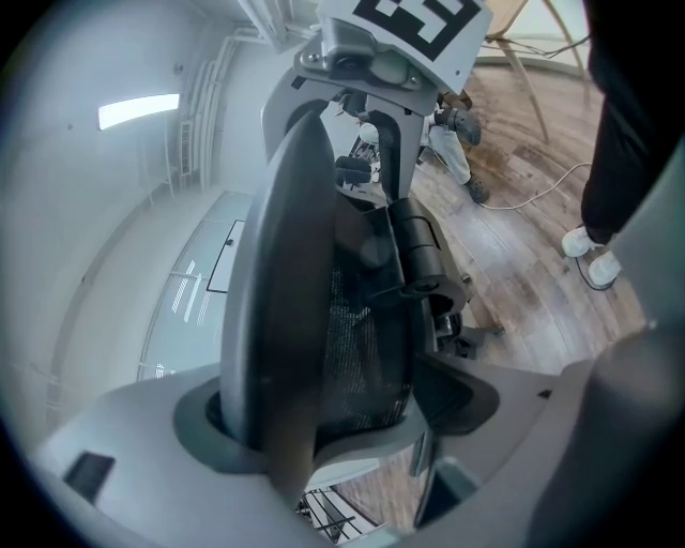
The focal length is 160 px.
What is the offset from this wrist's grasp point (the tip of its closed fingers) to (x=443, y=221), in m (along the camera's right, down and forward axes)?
(0.751, -0.455, 0.956)

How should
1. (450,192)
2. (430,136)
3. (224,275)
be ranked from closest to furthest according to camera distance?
(430,136), (450,192), (224,275)

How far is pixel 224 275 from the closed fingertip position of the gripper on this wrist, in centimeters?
178.4

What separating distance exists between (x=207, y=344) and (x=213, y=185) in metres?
3.107

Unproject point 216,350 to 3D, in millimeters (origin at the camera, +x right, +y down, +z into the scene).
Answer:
(-1230, 747, 1251)

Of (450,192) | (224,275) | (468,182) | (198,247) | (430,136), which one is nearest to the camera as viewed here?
(430,136)

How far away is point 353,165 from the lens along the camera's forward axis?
1.881 m

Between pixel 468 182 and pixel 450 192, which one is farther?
pixel 450 192

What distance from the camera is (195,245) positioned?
1.728m

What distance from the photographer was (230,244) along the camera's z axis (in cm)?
166.0

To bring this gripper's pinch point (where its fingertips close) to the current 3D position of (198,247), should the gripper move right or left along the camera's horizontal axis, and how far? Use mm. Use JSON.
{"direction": "left", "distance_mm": 1955}

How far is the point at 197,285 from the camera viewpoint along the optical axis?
149.2 cm

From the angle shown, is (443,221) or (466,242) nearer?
(466,242)

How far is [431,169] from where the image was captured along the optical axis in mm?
1163

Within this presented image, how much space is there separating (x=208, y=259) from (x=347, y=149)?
2984mm

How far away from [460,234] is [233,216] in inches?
120.42

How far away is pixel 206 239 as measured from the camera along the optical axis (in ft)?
6.088

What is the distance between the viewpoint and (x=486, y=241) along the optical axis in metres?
0.776

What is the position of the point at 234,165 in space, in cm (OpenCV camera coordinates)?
(-205.4, -208.0, 238.7)

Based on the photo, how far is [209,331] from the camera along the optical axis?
4.305 feet

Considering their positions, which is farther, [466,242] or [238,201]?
[238,201]

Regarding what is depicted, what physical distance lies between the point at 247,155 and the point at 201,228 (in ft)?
5.247

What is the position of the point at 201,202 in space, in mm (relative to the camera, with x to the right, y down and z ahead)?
(-2472, -1256, 2155)

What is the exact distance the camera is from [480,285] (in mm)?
798

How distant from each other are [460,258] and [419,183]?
0.837 meters

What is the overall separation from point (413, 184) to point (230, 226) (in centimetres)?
259.1
